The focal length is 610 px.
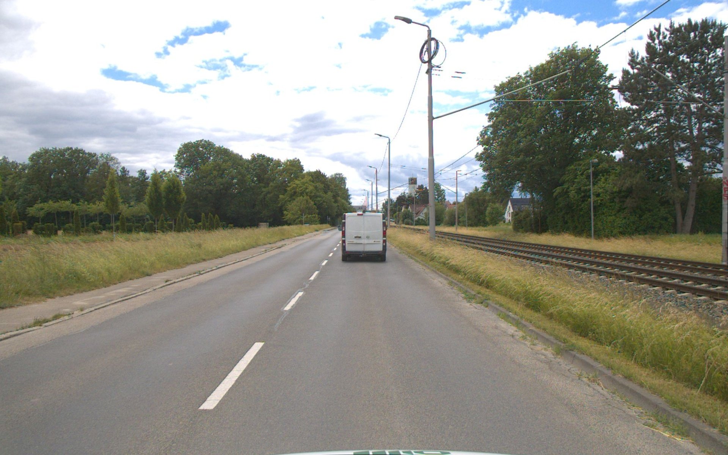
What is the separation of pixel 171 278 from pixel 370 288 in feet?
21.0

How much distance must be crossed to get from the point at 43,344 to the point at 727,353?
8068mm

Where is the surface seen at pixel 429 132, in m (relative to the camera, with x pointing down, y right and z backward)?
(-3.36, 2.30, -23.59)

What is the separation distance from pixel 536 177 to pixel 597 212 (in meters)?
11.7

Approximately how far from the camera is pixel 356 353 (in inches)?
286

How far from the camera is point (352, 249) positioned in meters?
24.2

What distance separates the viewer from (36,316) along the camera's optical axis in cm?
1060

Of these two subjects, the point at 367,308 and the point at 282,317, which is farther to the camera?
the point at 367,308

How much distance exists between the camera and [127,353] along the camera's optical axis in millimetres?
7470

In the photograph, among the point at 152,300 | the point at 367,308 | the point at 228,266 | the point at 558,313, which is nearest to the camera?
the point at 558,313

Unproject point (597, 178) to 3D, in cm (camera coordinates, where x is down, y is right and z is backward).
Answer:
(-376, 1951, -5248)

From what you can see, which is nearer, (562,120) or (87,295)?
(87,295)

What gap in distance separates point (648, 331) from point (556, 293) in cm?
202

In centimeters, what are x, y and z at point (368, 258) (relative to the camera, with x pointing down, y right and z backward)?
(143, -6, -2663)

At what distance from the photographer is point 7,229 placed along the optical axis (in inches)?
2048

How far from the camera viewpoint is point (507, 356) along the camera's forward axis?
7149 mm

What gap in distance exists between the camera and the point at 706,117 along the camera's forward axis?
44.1 meters

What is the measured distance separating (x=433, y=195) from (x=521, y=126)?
4014cm

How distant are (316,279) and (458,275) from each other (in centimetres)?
389

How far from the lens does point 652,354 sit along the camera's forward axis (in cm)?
650

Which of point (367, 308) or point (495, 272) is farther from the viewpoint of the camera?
point (495, 272)

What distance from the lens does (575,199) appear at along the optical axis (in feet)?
173

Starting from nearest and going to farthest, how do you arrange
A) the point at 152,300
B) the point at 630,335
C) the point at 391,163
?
1. the point at 630,335
2. the point at 152,300
3. the point at 391,163
